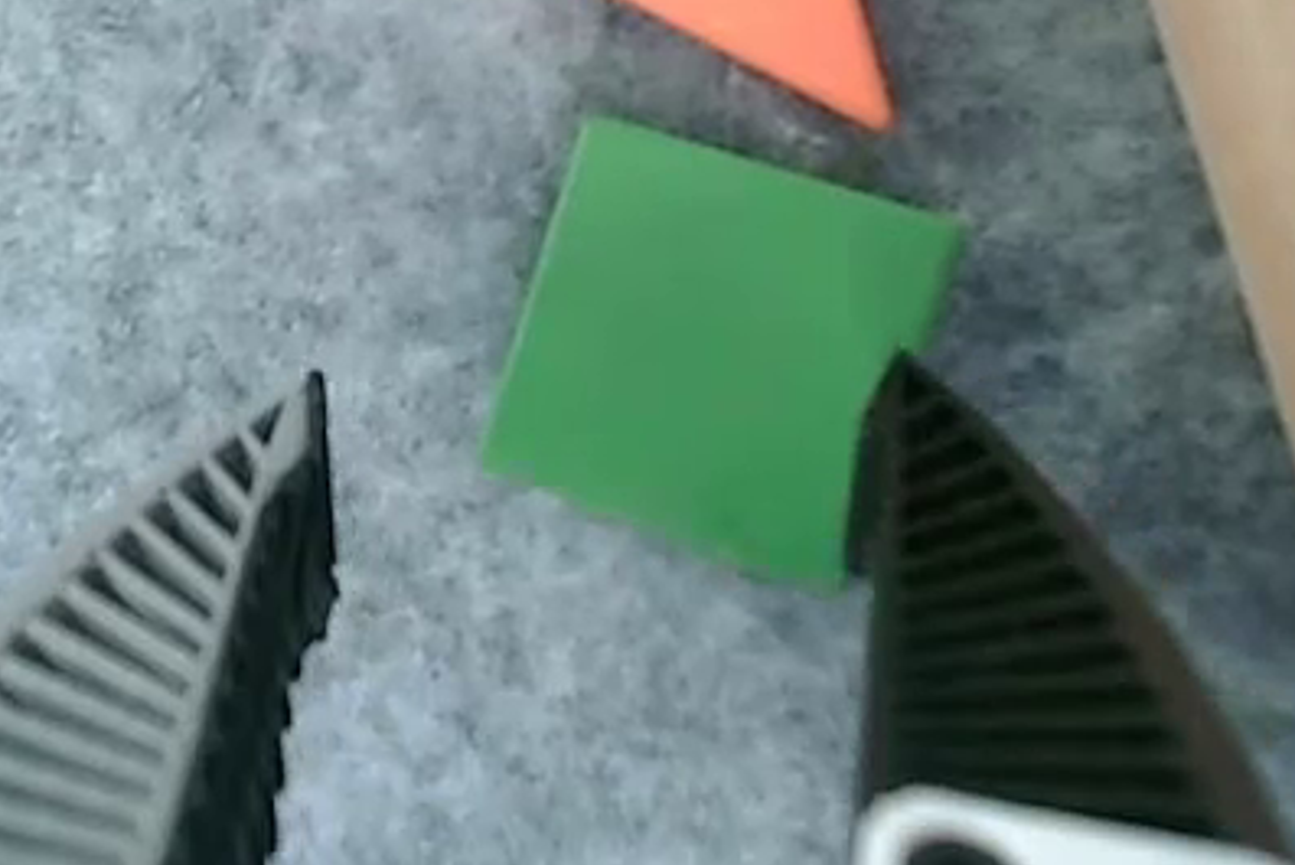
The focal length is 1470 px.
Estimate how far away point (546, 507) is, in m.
0.148
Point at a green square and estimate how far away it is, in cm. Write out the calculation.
Pixel: (725, 305)
Edge pixels: (657, 529), (777, 170)
Apparent size = sqrt((777 - 657)^2 + (529 - 170)^2) = 379 px
Physical size ≈ 3.5 cm
Depth = focal length * physical size / apparent size = 1470 * 3.5 / 379 = 13.6 cm
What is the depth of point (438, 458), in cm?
15.1
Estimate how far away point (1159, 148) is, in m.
0.135
